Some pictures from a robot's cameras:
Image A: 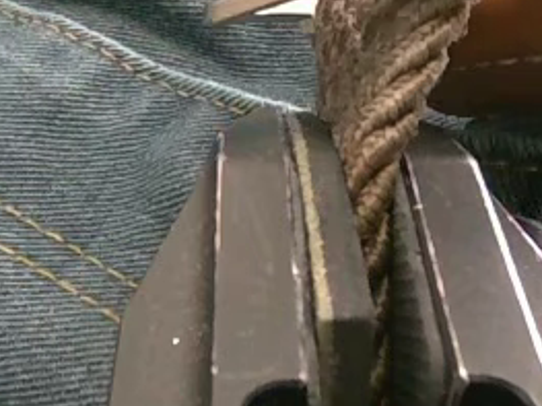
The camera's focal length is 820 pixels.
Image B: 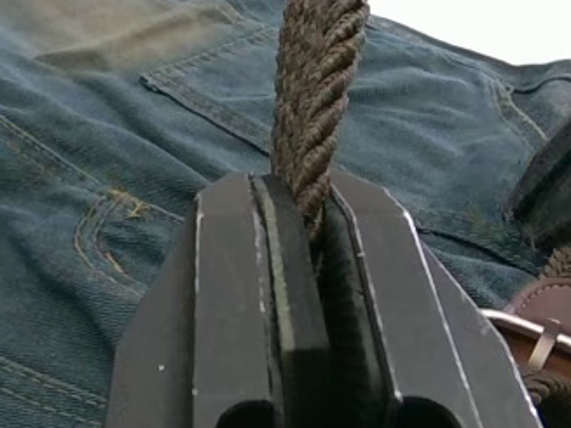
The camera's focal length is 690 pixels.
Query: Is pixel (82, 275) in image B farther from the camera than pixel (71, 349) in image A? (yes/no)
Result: yes
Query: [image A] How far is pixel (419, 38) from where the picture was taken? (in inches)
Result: 2.8
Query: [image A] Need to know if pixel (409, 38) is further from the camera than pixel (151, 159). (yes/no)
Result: no
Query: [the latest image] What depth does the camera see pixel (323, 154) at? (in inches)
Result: 3.1
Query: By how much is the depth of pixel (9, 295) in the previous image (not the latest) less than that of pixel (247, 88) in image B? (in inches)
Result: 8.9
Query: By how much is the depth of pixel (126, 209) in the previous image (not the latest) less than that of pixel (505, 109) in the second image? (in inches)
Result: 8.5
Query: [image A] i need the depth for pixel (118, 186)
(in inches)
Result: 5.4
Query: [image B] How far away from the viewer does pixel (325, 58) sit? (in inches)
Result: 3.2
